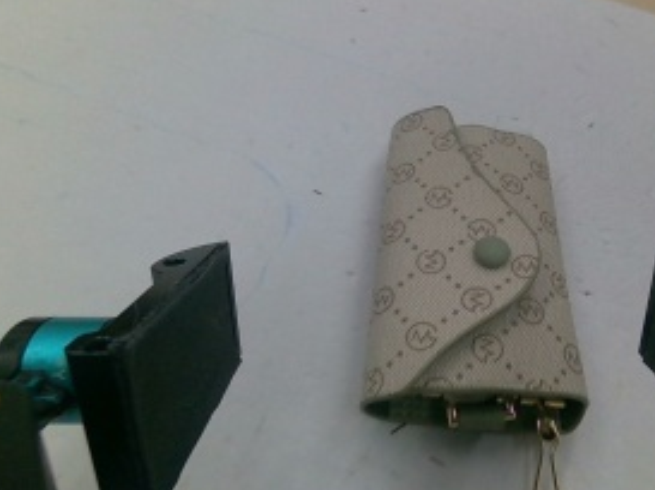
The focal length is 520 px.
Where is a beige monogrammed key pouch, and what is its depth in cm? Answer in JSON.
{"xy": [473, 368], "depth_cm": 13.6}
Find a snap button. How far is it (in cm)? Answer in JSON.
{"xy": [490, 251], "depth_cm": 15.1}
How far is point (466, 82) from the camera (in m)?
0.239
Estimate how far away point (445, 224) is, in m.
0.158
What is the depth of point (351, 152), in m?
0.210
